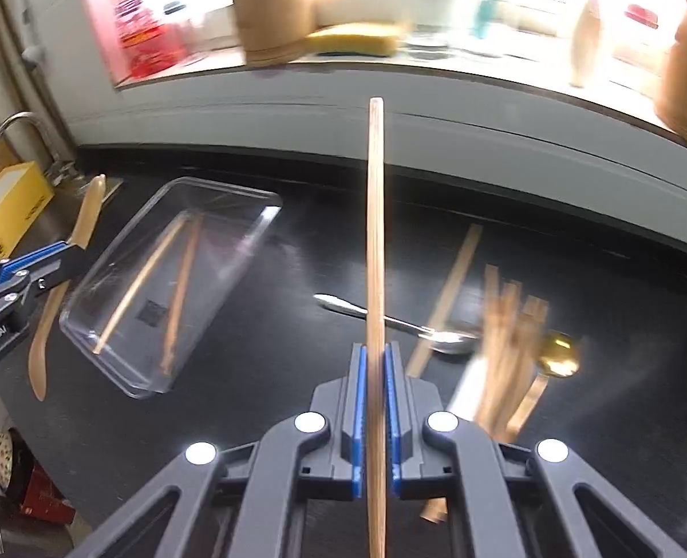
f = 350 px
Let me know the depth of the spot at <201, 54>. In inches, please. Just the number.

17.6

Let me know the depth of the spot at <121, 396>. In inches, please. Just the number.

12.5

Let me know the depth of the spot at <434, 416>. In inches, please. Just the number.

3.0

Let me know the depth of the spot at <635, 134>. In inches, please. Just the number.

9.5

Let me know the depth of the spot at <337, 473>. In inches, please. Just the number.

2.5

